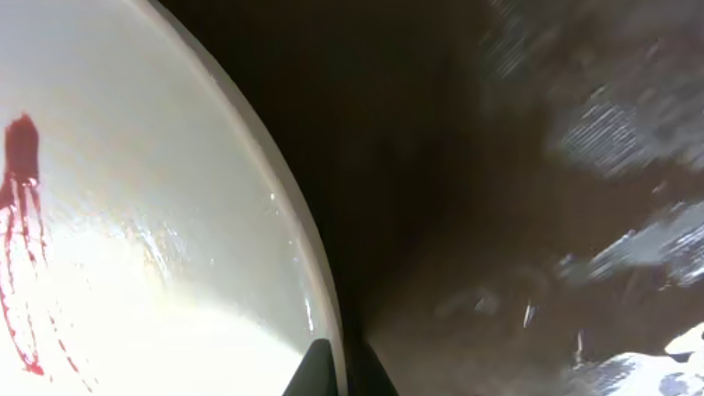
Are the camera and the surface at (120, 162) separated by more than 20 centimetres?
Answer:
Nope.
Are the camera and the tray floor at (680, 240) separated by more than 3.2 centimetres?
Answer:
Yep.
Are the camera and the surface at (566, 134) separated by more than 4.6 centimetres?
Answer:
Yep.
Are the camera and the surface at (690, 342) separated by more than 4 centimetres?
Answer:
Yep.
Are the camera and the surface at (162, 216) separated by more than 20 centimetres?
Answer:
Nope.
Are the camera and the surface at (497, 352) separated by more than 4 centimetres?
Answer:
Yep.
